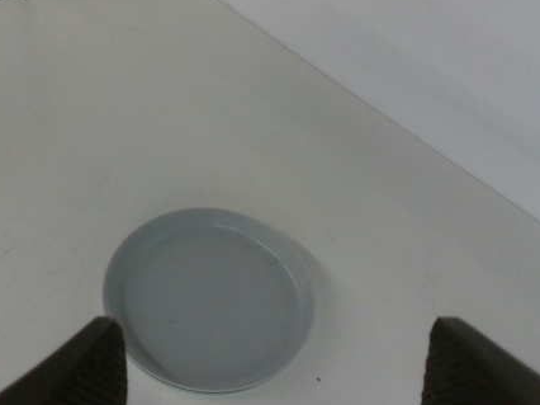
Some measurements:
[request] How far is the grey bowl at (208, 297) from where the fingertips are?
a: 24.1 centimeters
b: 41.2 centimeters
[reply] b
